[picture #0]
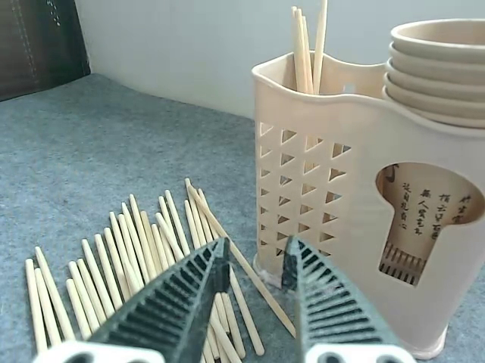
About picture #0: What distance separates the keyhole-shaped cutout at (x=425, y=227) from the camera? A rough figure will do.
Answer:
18 cm
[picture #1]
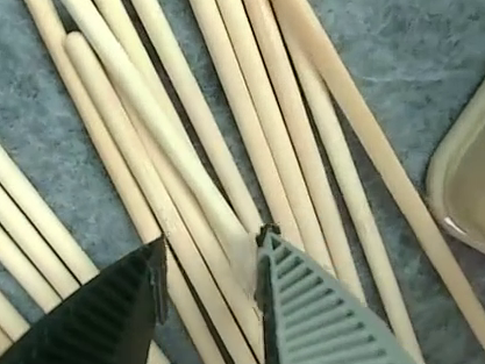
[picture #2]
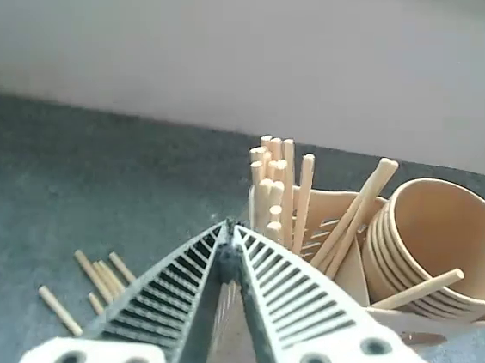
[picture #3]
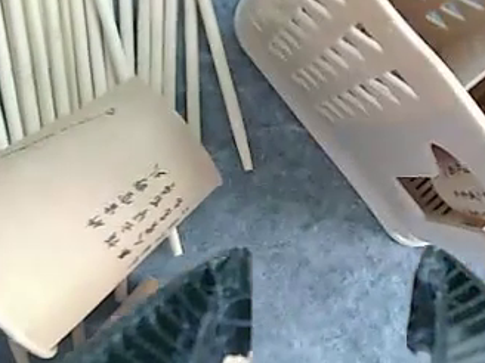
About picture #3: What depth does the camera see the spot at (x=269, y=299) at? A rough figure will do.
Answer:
30 cm
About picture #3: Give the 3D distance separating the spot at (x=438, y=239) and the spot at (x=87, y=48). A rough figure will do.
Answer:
17 cm
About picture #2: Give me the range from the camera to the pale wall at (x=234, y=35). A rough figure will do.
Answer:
38 cm
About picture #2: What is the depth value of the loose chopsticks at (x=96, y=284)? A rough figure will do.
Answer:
31 cm
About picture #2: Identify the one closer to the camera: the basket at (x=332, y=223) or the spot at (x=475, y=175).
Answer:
the basket at (x=332, y=223)
